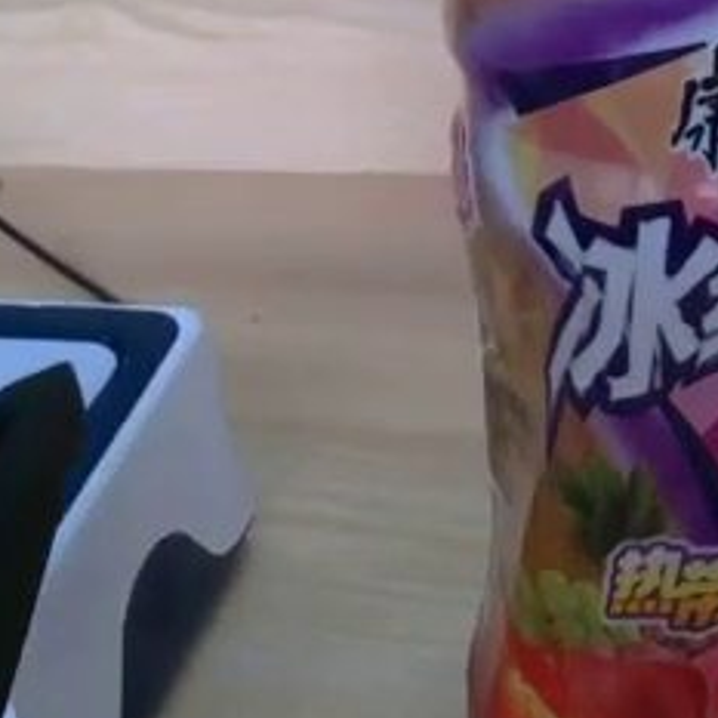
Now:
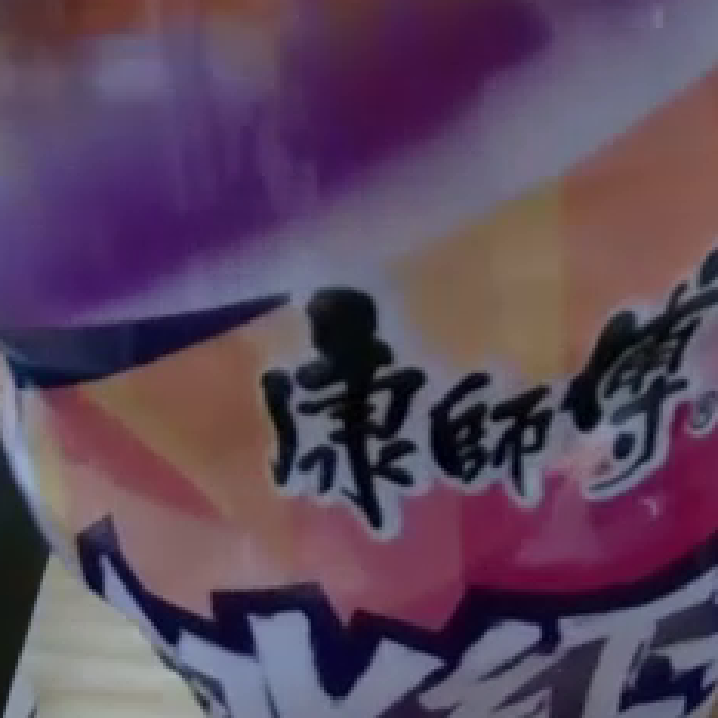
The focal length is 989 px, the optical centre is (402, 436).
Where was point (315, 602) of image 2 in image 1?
[677, 211]
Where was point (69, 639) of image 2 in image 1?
[271, 481]
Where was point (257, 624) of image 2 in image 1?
[642, 226]
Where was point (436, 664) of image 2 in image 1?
out of view
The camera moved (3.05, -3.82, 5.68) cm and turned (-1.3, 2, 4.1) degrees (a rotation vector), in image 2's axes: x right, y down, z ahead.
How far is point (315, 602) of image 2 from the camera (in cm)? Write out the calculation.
Match in image 1: (677, 211)
Lens distortion: small
With the camera's turn undone = (677, 211) rotated by (1.3, -2, -4.1) degrees = (624, 172)
Disparity in y = 172 - 602 = -430 px
Pixels from centre = 172 - 436 = -264 px
Depth = (focal length · move down - pixels from centre · move ahead) / disparity = (989 · (-3.82) - (-264) · 5.68) / (-430) = (-3777.98 - (-1499.52)) / (-430) = -2278.46 / (-430) = 5.3 cm
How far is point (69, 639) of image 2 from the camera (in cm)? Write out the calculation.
Match in image 1: (271, 481)
Lens distortion: small
With the camera's turn undone = (271, 481) rotated by (1.3, -2, -4.1) degrees = (239, 469)
Disparity in x = 239 - 69 = 170 px
Pixels from centre = 239 - 402 = -163 px
Depth = (focal length · move right - pixels from centre · move ahead) / disparity = (989 · 3.05 - (-163) · 5.68) / 170 = (3016.45 - (-925.84)) / 170 = 3942.29 / 170 = 23.2 cm
